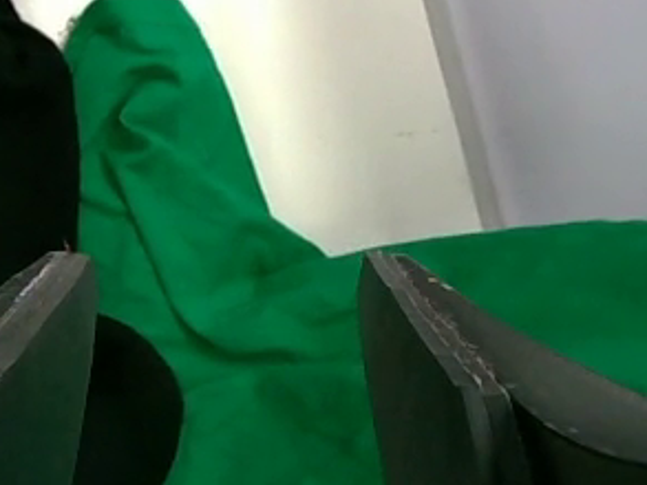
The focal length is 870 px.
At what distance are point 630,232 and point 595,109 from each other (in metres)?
0.20

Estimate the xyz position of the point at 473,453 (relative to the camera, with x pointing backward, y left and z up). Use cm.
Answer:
(-8.8, -1.4, -2.0)

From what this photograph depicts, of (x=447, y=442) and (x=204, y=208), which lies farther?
(x=204, y=208)

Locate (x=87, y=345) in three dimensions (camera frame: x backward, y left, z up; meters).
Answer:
(-0.145, 0.040, -0.017)

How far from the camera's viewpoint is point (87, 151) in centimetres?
45.2

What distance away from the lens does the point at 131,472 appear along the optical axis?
0.39 metres

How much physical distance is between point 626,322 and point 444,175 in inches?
9.53

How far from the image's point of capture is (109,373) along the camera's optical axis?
1.339ft

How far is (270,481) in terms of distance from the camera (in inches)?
16.94

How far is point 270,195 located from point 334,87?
0.295 feet

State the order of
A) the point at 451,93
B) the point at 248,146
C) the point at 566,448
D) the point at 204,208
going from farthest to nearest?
the point at 451,93 → the point at 248,146 → the point at 204,208 → the point at 566,448

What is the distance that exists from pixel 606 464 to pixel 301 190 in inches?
18.81

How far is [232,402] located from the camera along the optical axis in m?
0.45

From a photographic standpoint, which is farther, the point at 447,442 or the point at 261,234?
the point at 261,234

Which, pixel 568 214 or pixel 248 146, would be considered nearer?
pixel 248 146

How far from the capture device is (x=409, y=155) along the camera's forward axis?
584 mm

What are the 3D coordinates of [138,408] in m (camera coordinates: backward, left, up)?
(-0.402, 0.085, -0.076)

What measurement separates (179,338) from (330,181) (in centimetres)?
14.9

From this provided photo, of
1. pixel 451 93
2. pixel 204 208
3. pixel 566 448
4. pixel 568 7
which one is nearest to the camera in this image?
pixel 566 448

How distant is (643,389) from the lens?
0.34 meters

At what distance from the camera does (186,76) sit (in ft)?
1.52

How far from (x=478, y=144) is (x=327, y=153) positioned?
13.1 cm

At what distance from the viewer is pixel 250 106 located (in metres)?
0.52
